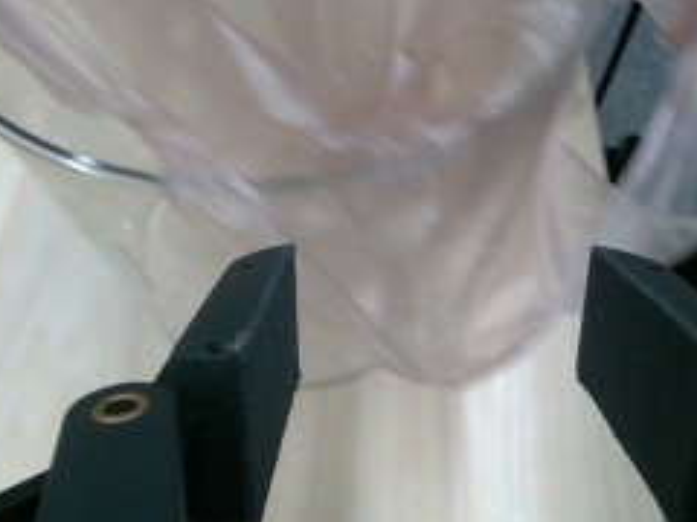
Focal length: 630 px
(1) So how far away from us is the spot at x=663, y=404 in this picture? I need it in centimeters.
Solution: 7.9 centimeters
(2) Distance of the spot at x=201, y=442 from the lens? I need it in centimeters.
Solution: 7.6 centimeters
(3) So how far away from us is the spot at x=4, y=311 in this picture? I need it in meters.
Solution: 0.278 meters
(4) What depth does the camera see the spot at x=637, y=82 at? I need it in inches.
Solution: 48.5 inches
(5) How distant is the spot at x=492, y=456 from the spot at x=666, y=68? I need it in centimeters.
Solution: 126.0 centimeters
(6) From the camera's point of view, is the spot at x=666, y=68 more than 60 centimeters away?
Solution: yep
